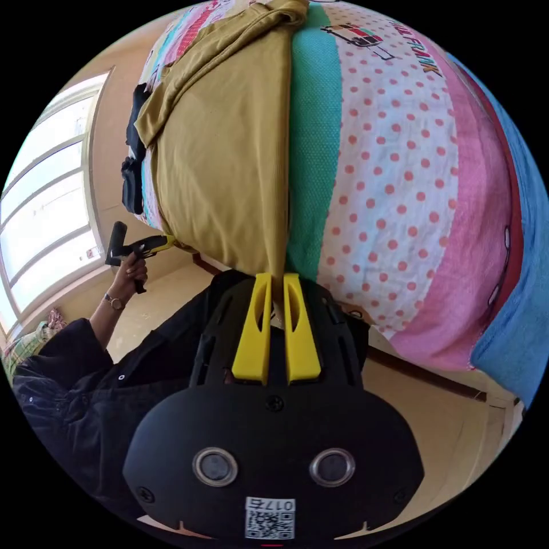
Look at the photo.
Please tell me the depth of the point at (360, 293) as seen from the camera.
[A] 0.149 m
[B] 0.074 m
A
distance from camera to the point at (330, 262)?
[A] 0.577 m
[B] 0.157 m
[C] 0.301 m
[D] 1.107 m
B
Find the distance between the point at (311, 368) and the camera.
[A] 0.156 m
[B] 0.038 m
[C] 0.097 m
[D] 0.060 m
D
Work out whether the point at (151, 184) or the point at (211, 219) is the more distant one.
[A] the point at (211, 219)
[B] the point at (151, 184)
B
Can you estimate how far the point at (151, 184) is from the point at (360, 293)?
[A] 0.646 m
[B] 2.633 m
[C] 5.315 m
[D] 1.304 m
A
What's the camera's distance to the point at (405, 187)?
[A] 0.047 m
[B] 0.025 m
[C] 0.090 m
C
